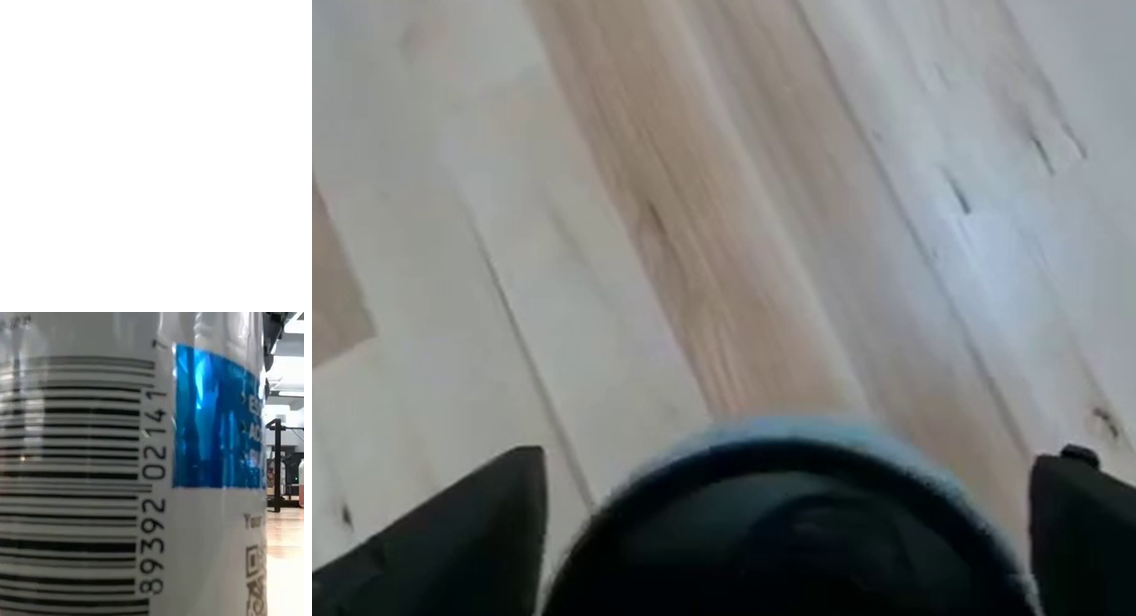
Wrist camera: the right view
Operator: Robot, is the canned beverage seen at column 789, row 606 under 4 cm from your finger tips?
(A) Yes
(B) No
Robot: (A) Yes
